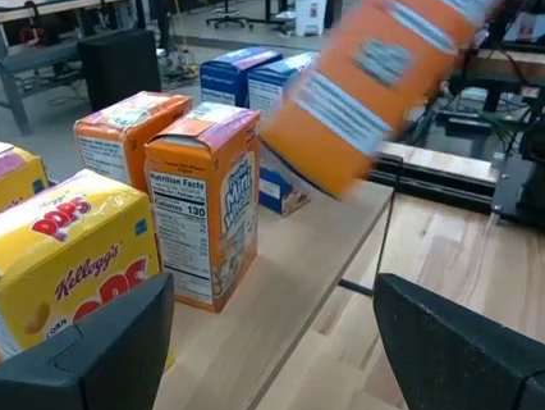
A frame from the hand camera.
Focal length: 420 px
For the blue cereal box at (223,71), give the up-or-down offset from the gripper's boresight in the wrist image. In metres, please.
0.055 meters up
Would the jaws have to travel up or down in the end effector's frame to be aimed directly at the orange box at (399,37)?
up
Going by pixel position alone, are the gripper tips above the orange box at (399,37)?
no
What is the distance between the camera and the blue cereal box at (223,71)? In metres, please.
0.346 meters
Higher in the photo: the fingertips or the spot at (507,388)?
the fingertips
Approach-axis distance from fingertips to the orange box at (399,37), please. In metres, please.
0.069 meters
